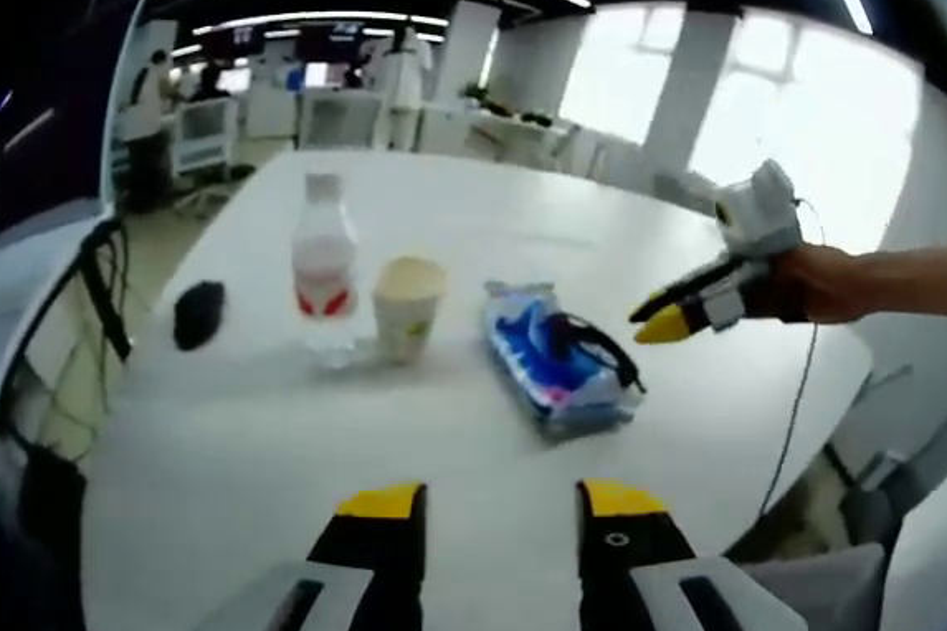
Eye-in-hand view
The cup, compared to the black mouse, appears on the right side in the image.
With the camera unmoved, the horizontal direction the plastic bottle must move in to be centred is right.
